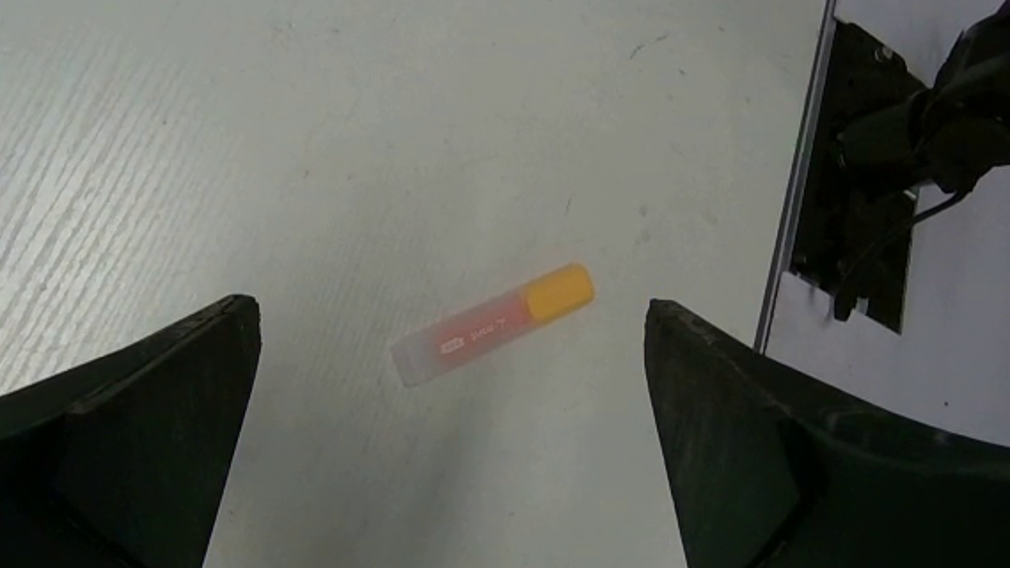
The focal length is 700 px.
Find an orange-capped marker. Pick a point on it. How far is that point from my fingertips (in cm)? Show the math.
Where the fingertips would meet: pixel (447, 314), depth ≈ 14.9 cm
Orange-capped marker: pixel (492, 323), depth ≈ 36.1 cm
Ahead = object depth - fingertip depth = 36.1 - 14.9 = 21.2 cm
Right of the fingertips ≈ 1.5 cm
Down from the fingertips ≈ 2.9 cm
Total distance = √(ahead² + right² + down²) = √(21.2² + 1.5² + 2.9²) = 21.4 cm
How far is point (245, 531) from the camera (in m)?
0.309
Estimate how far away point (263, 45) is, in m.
0.343
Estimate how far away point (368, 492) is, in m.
0.333
